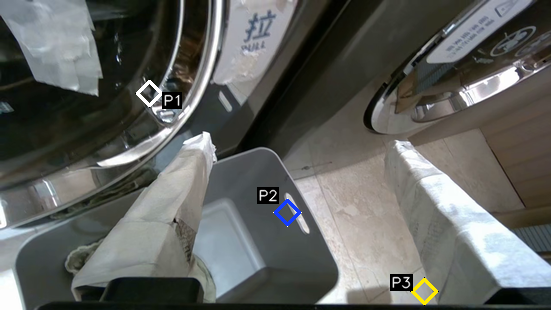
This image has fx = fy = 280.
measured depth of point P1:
20 cm
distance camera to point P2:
50 cm
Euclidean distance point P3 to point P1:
93 cm
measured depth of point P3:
83 cm
